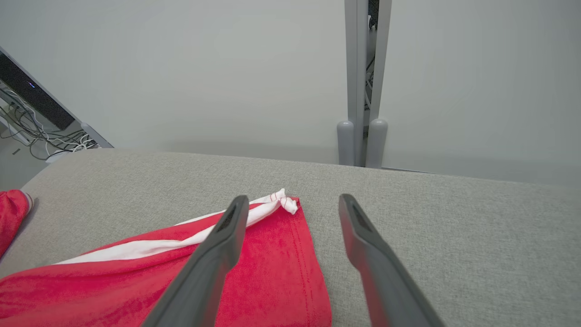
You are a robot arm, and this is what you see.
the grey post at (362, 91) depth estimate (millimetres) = 440
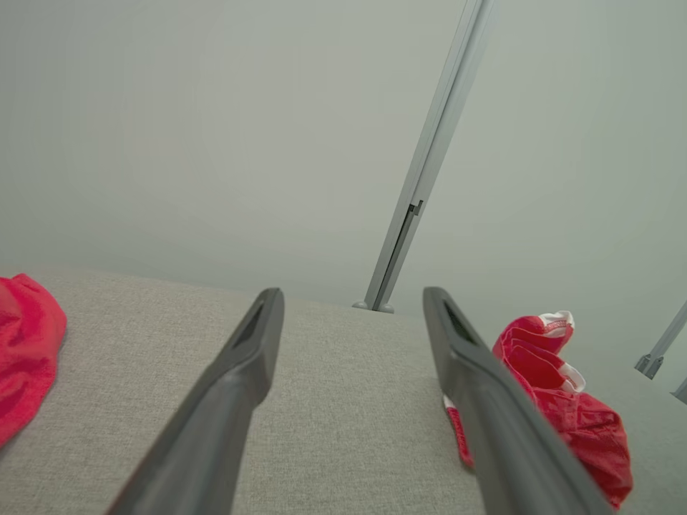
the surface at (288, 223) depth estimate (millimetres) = 714
